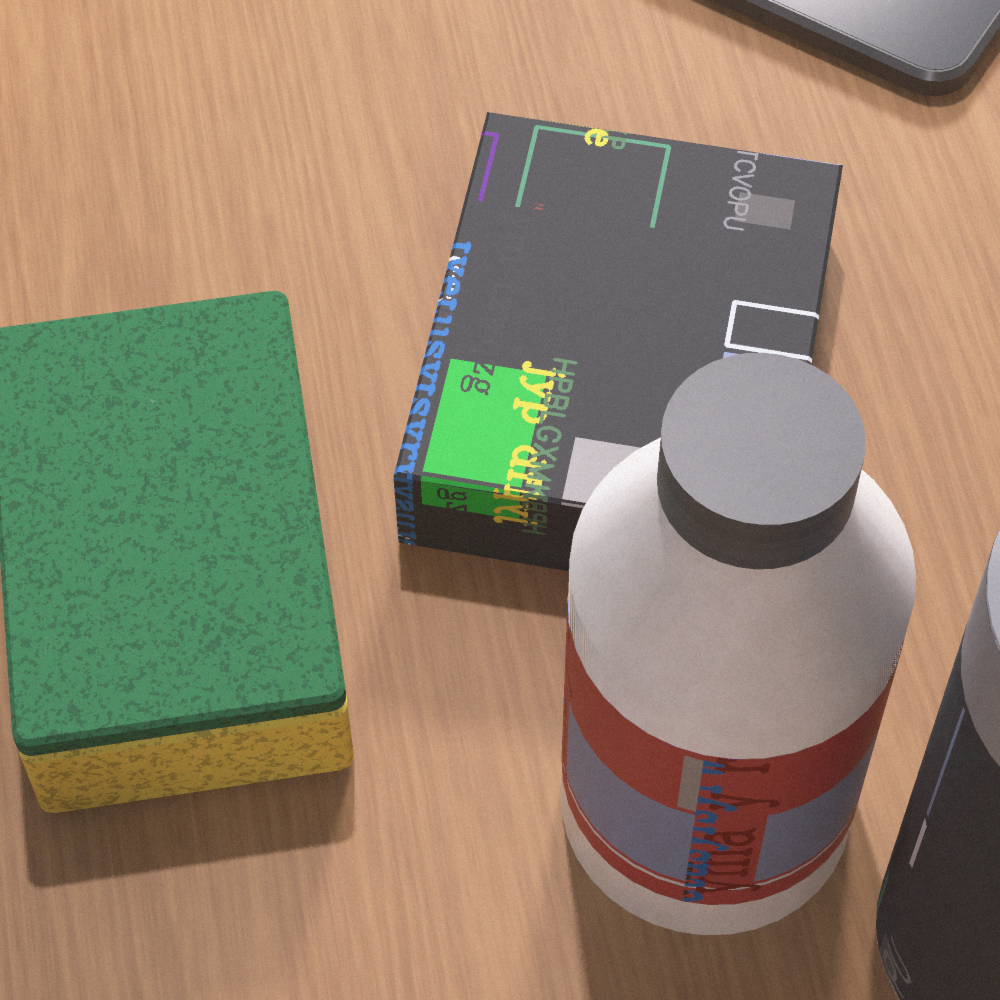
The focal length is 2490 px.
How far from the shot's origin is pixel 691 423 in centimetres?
36.7

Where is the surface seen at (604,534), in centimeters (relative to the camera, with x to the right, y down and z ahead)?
(1.6, 0.5, 39.2)

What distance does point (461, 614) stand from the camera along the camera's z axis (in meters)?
0.50

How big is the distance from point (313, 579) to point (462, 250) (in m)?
0.08

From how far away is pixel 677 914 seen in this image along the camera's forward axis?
45.4cm

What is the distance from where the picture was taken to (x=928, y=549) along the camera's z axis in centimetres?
50.3

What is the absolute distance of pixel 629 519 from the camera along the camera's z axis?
38.6 centimetres

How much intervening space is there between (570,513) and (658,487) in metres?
0.11

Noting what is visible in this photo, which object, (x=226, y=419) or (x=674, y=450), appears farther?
(x=226, y=419)

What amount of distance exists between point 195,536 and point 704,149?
13.9 cm

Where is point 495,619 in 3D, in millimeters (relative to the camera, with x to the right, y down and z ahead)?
(-1, 24, 495)

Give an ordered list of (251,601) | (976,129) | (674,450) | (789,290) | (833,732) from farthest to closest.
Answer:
(976,129), (789,290), (251,601), (833,732), (674,450)

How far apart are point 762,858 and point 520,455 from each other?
9.7cm

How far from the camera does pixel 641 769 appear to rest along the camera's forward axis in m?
0.41

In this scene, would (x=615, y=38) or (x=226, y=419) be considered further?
(x=615, y=38)

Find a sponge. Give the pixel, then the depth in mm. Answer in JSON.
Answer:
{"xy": [164, 555], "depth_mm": 466}

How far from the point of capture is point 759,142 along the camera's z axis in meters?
0.56

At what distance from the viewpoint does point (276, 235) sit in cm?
54.5
